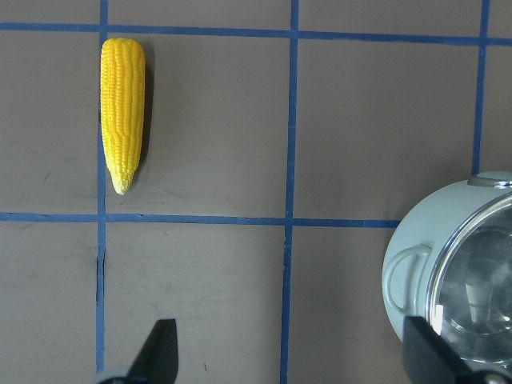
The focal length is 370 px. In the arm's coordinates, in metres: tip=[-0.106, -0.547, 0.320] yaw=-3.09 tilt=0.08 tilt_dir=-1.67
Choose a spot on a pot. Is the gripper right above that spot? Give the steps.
Pot: pixel (446, 268)
Where the gripper would land: (265, 230)
Gap right in the picture ≈ 0.164 m
Gap up in the picture ≈ -0.020 m
Picture right, in the arm's axes = (cos(yaw), sin(yaw)) = (cos(-3.09), sin(-3.09)) = (-0.999, -0.052)
Picture up, in the arm's axes = (-sin(yaw), cos(yaw)) = (0.052, -0.999)
Move = gap right · picture right + gap up · picture up = 0.164 · (-0.999, -0.052) + (-0.020) · (0.052, -0.999) = (-0.165, 0.011) m
Goal = tip + move = (-0.106, -0.547) + (-0.165, 0.011) = (-0.271, -0.536) m
Length of the move = √((-0.165)² + 0.011²) = 0.165 m
Lined up (within 0.02 m)? 0.165 ≥ 0.02, so no
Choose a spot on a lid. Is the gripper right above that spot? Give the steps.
Lid: pixel (470, 292)
Where the gripper would land: (265, 230)
Gap right in the picture ≈ 0.242 m
Gap up in the picture ≈ -0.073 m
Picture right, in the arm's axes = (cos(yaw), sin(yaw)) = (cos(-3.09), sin(-3.09)) = (-0.999, -0.052)
Picture up, in the arm's axes = (-sin(yaw), cos(yaw)) = (0.052, -0.999)
Move = gap right · picture right + gap up · picture up = 0.242 · (-0.999, -0.052) + (-0.073) · (0.052, -0.999) = (-0.246, 0.060) m
Goal = tip + move = (-0.106, -0.547) + (-0.246, 0.060) = (-0.352, -0.487) m
Length of the move = √((-0.246)² + 0.060²) = 0.253 m
Lined up (within 0.02 m)? 0.253 ≥ 0.02, so no
